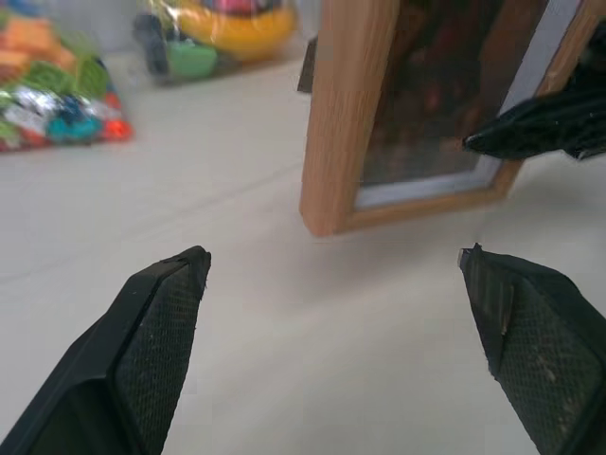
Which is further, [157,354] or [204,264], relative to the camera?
[204,264]

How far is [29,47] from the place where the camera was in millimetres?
337

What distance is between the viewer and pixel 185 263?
0.088 meters

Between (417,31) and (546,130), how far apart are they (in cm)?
7.3

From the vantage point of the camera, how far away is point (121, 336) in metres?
0.061

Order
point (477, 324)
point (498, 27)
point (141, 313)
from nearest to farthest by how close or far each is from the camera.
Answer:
point (141, 313)
point (477, 324)
point (498, 27)

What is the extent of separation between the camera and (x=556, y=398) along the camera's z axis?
0.064 m

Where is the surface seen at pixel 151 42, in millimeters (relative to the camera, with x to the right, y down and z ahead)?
(-168, -208, 411)

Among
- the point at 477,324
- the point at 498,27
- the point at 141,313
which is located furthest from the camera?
the point at 498,27

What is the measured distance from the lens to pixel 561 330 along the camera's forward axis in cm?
6.3

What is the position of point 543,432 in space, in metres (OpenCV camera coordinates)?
(0.044, 0.037, 0.068)

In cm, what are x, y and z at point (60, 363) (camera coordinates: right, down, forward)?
(-4.0, 2.2, 6.0)

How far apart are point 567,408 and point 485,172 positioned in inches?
6.21

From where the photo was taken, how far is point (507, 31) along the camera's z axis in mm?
145

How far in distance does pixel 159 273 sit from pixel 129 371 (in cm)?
2.3

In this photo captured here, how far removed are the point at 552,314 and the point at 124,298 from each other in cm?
7.8

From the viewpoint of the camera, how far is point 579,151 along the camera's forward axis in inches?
6.79

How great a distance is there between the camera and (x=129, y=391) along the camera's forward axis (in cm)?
6.0

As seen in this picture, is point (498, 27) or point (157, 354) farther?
point (498, 27)

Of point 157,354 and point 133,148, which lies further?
point 133,148

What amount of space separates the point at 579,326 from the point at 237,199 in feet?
0.831

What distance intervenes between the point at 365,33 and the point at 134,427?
12.1 centimetres

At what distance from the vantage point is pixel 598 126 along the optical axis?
157 millimetres
